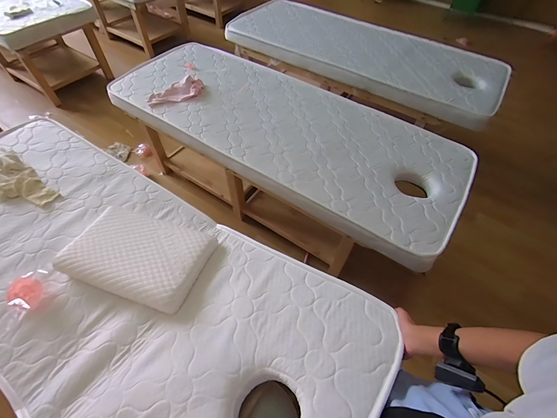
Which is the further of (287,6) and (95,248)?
(287,6)

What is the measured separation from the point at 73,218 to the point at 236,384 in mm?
849

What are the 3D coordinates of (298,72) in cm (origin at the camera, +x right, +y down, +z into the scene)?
(14.5, -100.1, 206.7)

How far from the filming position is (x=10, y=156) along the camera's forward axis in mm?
1195

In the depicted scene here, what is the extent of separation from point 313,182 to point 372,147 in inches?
15.39

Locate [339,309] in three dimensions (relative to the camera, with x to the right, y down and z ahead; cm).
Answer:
(15.2, 25.2, 70.7)

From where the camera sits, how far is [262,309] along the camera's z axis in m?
0.758

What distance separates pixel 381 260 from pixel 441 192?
0.560 meters

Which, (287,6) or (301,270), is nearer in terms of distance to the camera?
(301,270)

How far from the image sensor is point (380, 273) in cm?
165.3

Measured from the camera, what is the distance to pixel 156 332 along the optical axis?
782mm

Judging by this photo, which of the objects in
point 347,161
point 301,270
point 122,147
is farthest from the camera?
point 122,147

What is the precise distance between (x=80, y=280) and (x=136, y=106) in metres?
0.973

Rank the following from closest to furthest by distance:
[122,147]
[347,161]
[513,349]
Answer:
[513,349] → [347,161] → [122,147]

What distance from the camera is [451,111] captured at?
67.06 inches

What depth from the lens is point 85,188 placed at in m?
1.131

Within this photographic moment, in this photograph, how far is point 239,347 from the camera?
0.695 m

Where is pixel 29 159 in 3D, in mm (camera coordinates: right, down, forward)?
(-1084, -215, 1228)

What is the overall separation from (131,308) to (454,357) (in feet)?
2.694

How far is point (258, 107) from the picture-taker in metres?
1.512

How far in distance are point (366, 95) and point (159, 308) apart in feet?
5.962

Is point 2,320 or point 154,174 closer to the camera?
point 2,320

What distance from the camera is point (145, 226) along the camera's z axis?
3.165 feet
